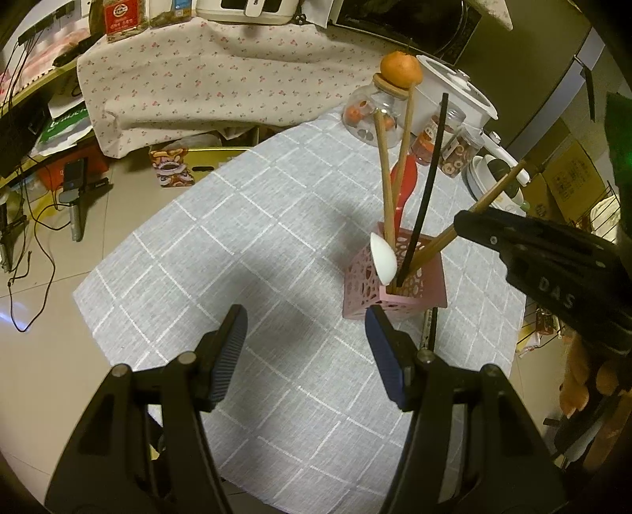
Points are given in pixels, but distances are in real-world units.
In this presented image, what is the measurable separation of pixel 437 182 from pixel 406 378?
0.475 meters

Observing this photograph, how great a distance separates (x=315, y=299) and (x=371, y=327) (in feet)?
0.554

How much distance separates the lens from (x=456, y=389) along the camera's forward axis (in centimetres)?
6.1

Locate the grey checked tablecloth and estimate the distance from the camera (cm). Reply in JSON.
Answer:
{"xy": [245, 253], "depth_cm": 27.9}

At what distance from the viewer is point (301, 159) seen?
0.368m

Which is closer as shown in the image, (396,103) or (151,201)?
(396,103)

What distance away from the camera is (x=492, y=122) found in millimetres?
577

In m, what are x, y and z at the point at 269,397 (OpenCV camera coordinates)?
(-0.037, 0.153, 0.215)

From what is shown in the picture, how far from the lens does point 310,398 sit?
0.734 feet

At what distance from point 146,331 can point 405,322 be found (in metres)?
0.312

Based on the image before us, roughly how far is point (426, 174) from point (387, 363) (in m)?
0.458

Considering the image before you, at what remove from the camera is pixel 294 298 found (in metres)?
0.270

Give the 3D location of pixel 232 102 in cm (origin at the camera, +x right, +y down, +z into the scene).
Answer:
(-17.5, -34.9, 48.4)

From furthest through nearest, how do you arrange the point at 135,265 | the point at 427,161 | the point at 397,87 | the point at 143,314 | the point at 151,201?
the point at 151,201
the point at 427,161
the point at 397,87
the point at 135,265
the point at 143,314

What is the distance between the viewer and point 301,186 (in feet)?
1.124

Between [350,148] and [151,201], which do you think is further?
[151,201]

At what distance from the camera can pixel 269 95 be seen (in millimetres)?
514

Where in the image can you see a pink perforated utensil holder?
(395, 285)

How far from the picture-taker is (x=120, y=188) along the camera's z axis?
547 mm
